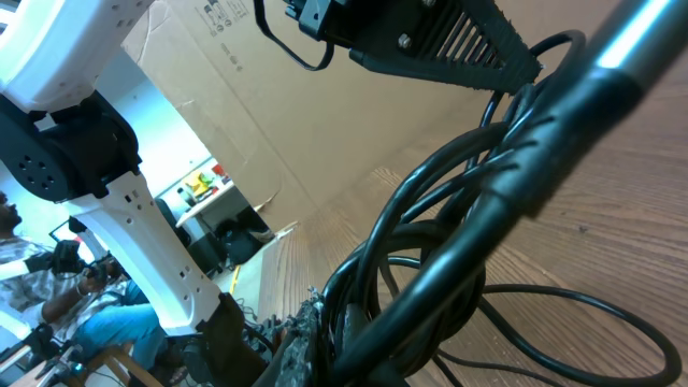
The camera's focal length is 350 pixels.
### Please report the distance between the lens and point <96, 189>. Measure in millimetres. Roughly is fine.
roughly 329 millimetres

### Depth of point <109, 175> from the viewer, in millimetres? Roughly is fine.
roughly 346 millimetres

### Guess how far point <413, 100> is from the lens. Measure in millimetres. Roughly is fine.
roughly 1028 millimetres

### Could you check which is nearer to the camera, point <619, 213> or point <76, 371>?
point <619, 213>

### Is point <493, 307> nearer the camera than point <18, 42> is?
no

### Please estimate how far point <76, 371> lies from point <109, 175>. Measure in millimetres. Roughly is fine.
roughly 1600 millimetres

